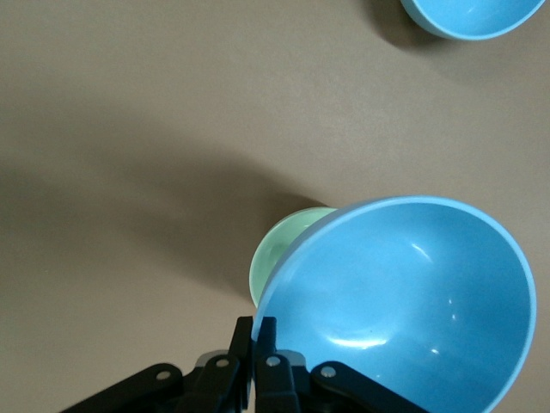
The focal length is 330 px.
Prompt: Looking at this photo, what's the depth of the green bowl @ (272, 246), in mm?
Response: 293 mm

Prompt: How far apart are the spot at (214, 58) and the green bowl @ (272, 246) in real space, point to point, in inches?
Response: 7 in

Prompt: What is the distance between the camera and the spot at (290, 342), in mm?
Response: 173 mm

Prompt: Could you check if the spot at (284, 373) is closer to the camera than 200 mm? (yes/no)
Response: Yes

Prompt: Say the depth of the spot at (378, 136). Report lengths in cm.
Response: 33 cm

